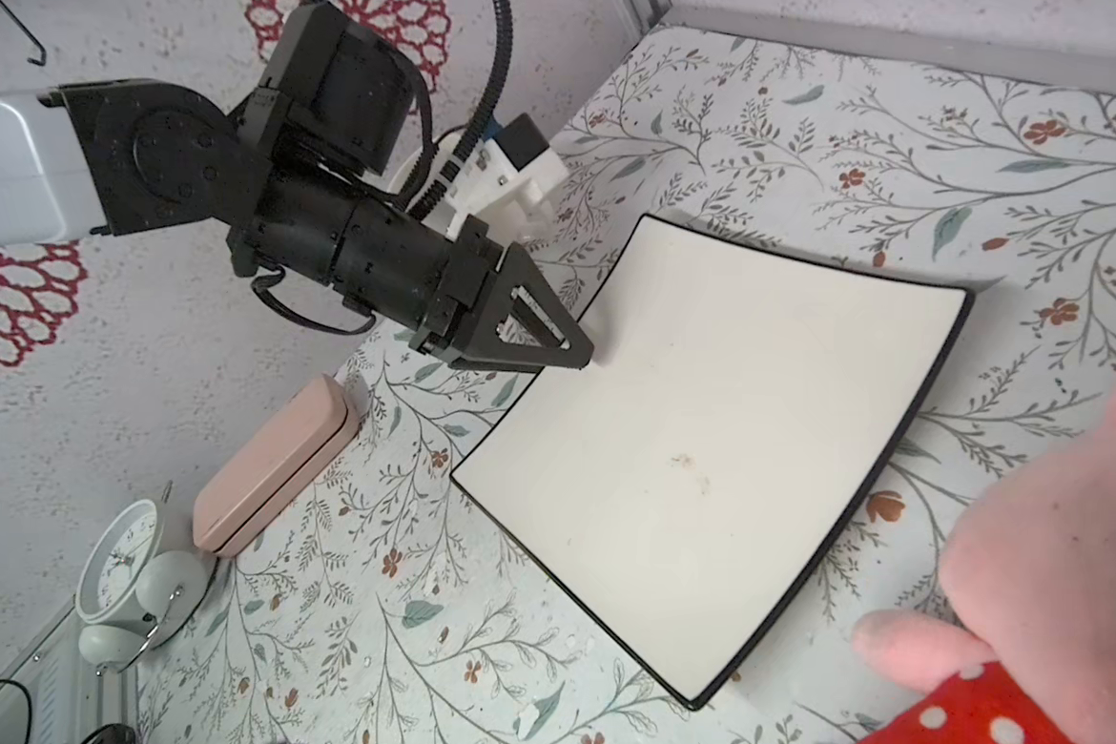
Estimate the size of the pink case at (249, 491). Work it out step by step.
Real span ≈ 16.9 cm
Edges: (196, 544), (345, 396)
Apparent span = √((345 - 196)² + (544 - 396)²) = 210 px
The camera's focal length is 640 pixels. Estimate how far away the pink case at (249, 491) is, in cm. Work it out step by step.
Distance = focal length · real span / apparent span = 640 · 16.9 / 210 = 51.5 cm
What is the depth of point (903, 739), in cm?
19.6
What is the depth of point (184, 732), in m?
0.474
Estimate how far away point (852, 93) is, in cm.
42.4
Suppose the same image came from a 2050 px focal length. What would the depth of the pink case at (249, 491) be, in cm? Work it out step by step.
Distance = focal length · real span / apparent span = 2050 · 16.9 / 210 = 165.0 cm
